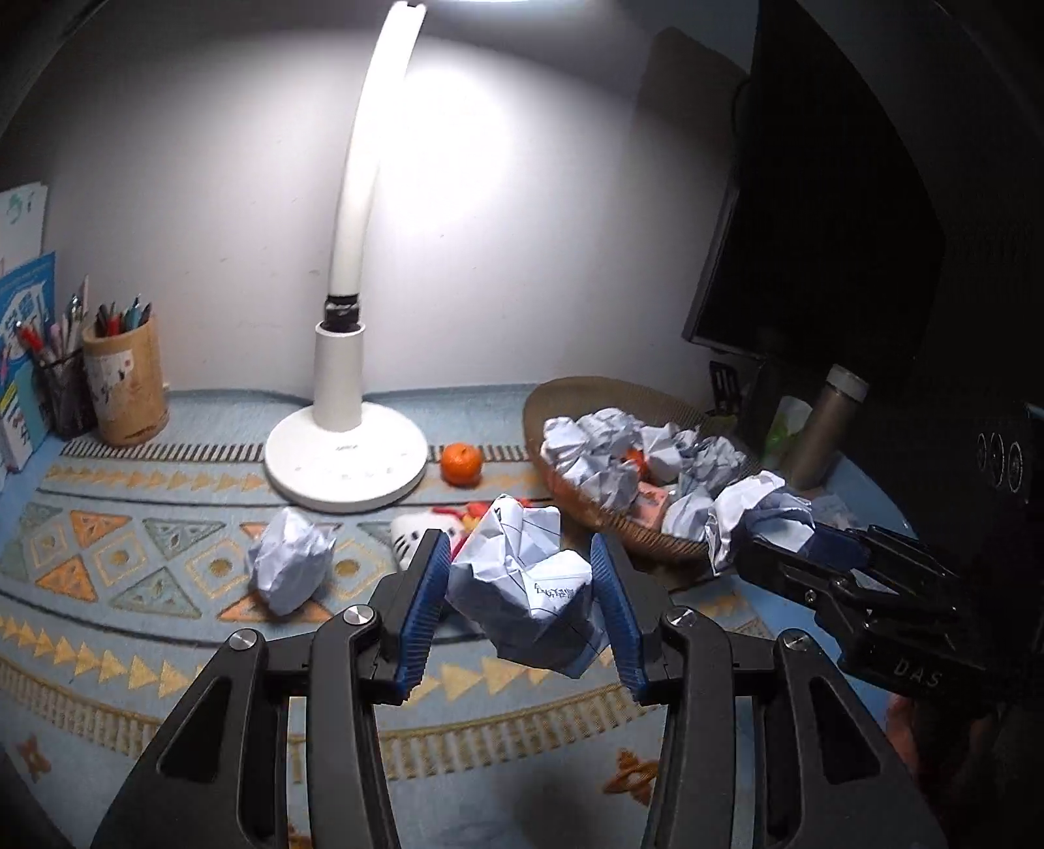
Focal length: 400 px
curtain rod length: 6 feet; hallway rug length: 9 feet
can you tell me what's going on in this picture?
a gripper is holding a crumpled ball of paper over a table, while a second gripper on the right holds another one by a basket full of paper balls.
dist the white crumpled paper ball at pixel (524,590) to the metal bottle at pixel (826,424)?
58.2 centimeters.
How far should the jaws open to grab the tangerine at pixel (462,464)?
4.0 centimeters.
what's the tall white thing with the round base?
a desk lamp
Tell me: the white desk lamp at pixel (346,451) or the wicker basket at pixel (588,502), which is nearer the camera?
The wicker basket.
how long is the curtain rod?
6 feet
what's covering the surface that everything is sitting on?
it's a light blue cloth with a pattern of triangles and diamonds.
